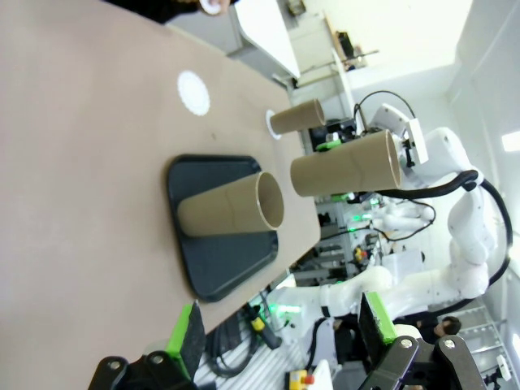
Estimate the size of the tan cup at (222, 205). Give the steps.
Real size ~ 17.0 cm
Endpoints: (177, 211), (282, 199)
Apparent size = sqrt((282 - 177)**2 + (211 - 199)**2) = 106 px
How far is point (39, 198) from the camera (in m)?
0.270
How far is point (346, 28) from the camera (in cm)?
437.5
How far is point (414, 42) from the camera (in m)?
3.794
